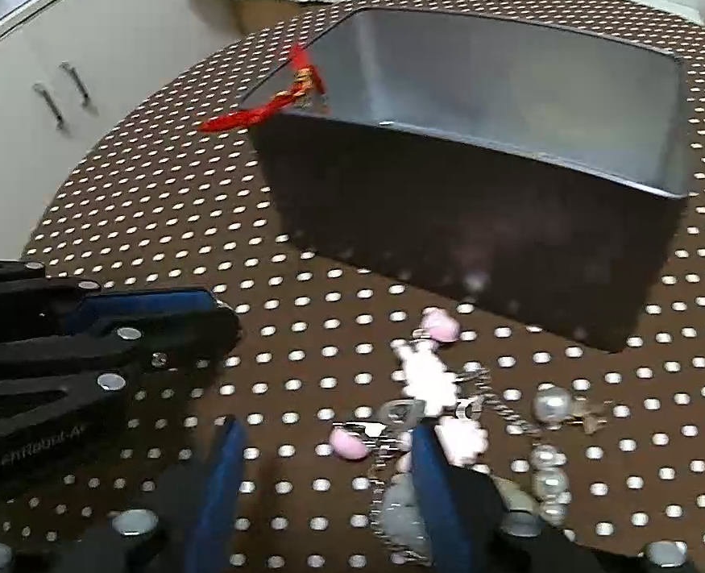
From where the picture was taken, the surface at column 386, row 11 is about 20 cm away.
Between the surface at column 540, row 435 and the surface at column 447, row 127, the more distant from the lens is the surface at column 447, row 127.
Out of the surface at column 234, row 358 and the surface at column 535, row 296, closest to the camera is the surface at column 535, row 296.
